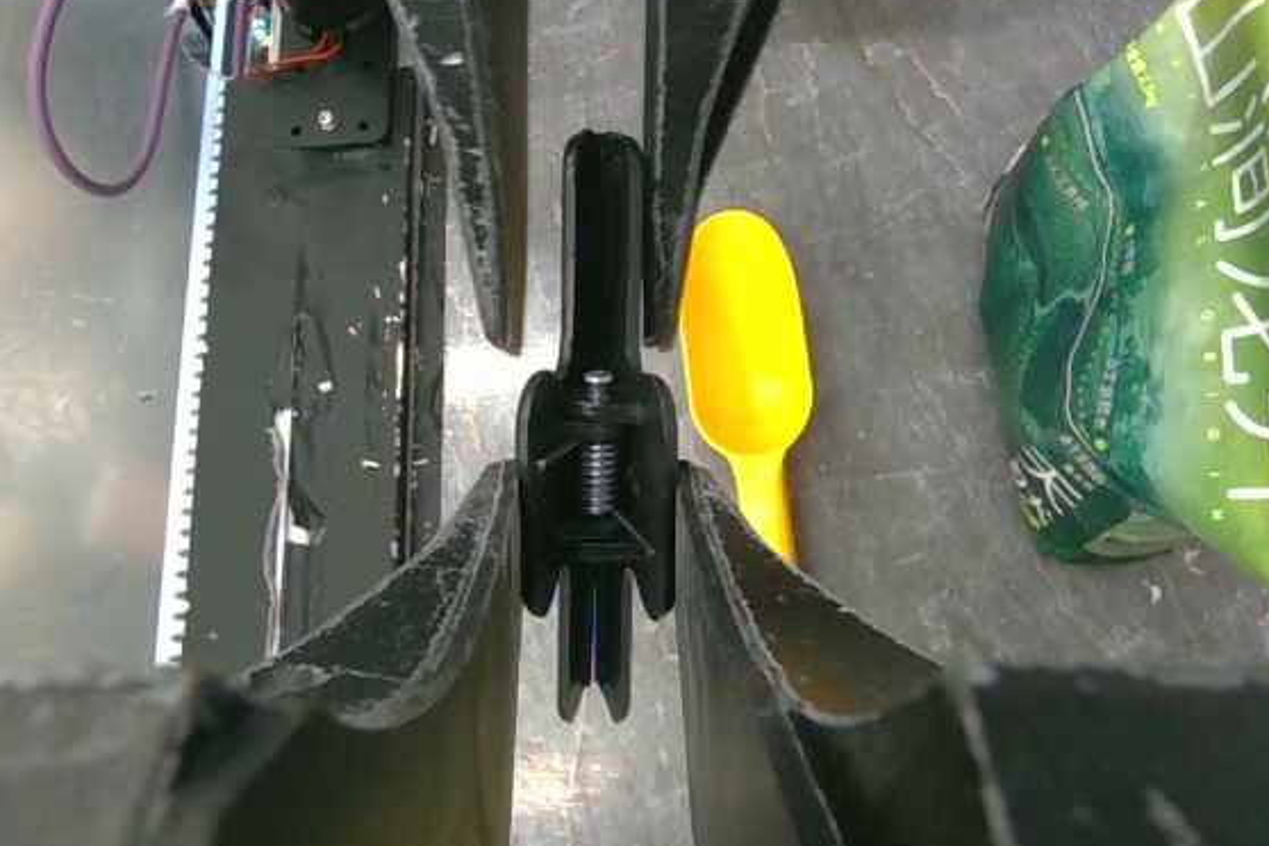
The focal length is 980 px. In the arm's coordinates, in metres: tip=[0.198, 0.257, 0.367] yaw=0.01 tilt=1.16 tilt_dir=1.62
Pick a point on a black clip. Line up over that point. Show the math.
Black clip: at (594, 410)
Where the gripper would land: (601, 488)
Offset right in the picture ≈ 0.000 m
Offset up in the picture ≈ 0.010 m
Picture right, in the arm's axes = (cos(yaw), sin(yaw)) = (cos(0.01), sin(0.01)) = (1.000, 0.010)
Picture up, in the arm's axes = (-sin(yaw), cos(yaw)) = (-0.010, 1.000)
Move = offset right × picture right + offset up × picture up = 0.000 × (1.000, 0.010) + 0.010 × (-0.010, 1.000) = (0.000, 0.010) m
Target = tip + move = (0.198, 0.257) + (0.000, 0.010) = (0.198, 0.267) m
Length of the move = √(0.000² + 0.010²) = 0.010 m
Lined up before moving (within 0.02 m)? 0.010 < 0.02, so yes
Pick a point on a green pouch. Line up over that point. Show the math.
Green pouch: at (1224, 205)
Where the gripper would land: (601, 488)
Offset right in the picture ≈ 0.202 m
Offset up in the picture ≈ 0.122 m
Picture right, in the arm's axes = (cos(yaw), sin(yaw)) = (cos(0.01), sin(0.01)) = (1.000, 0.010)
Picture up, in the arm's axes = (-sin(yaw), cos(yaw)) = (-0.010, 1.000)
Move = offset right × picture right + offset up × picture up = 0.202 × (1.000, 0.010) + 0.122 × (-0.010, 1.000) = (0.201, 0.124) m
Target = tip + move = (0.198, 0.257) + (0.201, 0.124) = (0.399, 0.381) m
Length of the move = √(0.201² + 0.124²) = 0.236 m
Lined up before moving (within 0.02 m)? 0.236 ≥ 0.02, so no
